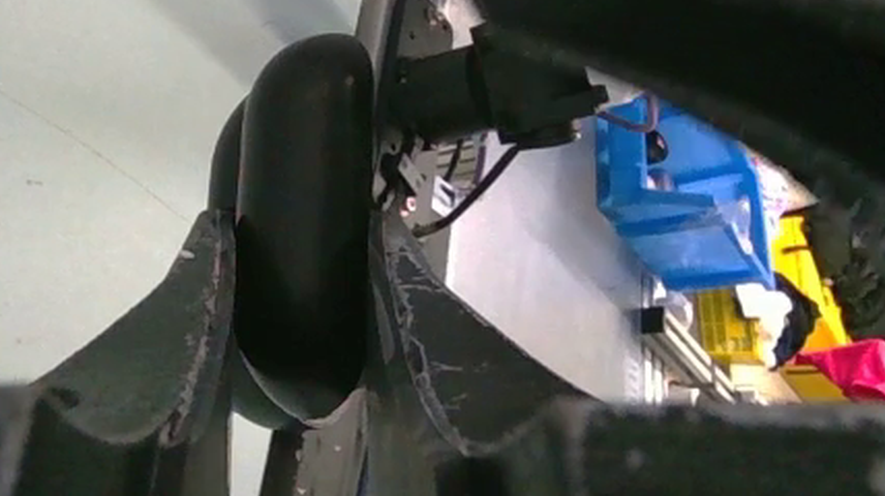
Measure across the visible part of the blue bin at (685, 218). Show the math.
Actual size ≈ 15.4 cm
Opposite edges: (598, 199), (759, 195)
Apparent size = √((759 − 598)² + (199 − 195)²) = 161 px
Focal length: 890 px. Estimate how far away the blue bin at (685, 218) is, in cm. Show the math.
Depth = focal length × actual size / apparent size = 890 × 15.4 / 161 = 85.1 cm
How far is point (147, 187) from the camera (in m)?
0.445
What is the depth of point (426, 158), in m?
0.646
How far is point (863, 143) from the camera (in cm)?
17.5
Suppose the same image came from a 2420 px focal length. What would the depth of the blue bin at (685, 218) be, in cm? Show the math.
Depth = focal length × actual size / apparent size = 2420 × 15.4 / 161 = 231.5 cm
